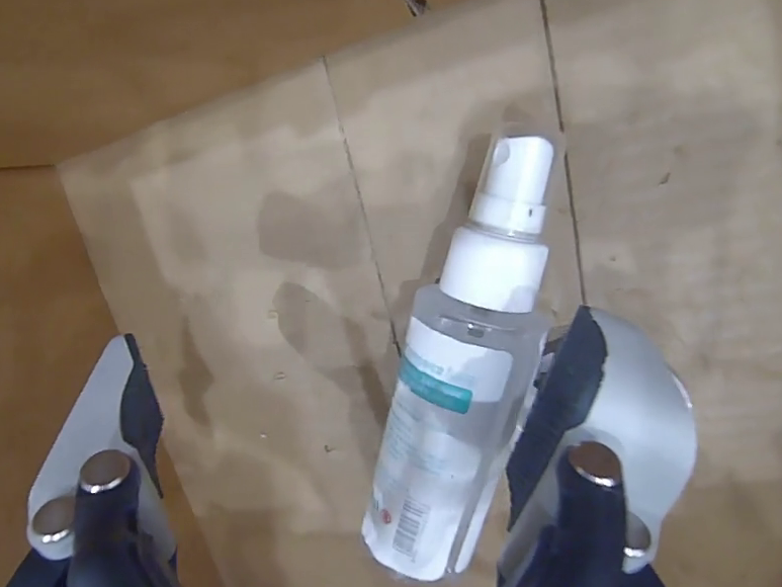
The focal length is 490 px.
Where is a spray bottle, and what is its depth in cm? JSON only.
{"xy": [475, 334], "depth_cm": 11.6}
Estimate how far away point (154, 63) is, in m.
0.117
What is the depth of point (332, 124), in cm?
15.0
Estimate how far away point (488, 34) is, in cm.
12.9
